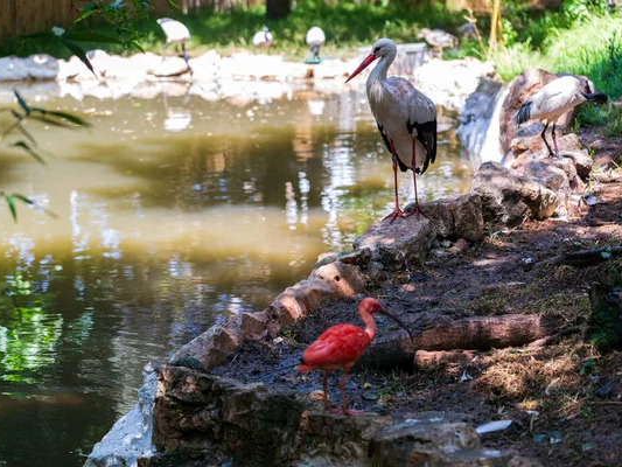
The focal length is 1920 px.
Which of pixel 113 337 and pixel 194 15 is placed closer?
pixel 113 337

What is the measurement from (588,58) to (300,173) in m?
4.76

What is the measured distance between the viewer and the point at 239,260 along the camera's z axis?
1437 centimetres

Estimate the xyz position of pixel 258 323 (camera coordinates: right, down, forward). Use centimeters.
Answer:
(-24, 42, 894)

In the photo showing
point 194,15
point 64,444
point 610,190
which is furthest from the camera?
point 194,15

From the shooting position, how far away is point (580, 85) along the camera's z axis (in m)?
15.7

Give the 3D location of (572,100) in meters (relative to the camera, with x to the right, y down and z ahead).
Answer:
(2.00, -1.01, 14.66)

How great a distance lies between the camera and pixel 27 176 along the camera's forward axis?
20107 mm

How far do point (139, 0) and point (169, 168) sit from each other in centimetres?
1488

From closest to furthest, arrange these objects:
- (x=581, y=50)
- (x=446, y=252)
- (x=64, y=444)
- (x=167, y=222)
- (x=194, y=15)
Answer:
1. (x=64, y=444)
2. (x=446, y=252)
3. (x=167, y=222)
4. (x=581, y=50)
5. (x=194, y=15)

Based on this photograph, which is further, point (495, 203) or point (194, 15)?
point (194, 15)

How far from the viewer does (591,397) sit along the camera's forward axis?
21.7 ft

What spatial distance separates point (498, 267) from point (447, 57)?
80.6ft

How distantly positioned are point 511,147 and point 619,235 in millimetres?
5840

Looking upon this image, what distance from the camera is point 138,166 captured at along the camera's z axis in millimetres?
20853

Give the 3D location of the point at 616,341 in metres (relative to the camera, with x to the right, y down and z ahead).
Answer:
(1.13, 0.40, 7.09)

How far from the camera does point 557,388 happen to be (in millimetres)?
6848

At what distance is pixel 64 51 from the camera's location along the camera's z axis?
3871 cm

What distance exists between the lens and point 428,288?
404 inches

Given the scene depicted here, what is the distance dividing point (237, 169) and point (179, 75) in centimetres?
1782

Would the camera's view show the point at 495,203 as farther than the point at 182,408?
Yes

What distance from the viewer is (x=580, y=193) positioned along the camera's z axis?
541 inches

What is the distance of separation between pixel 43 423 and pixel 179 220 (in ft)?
23.9
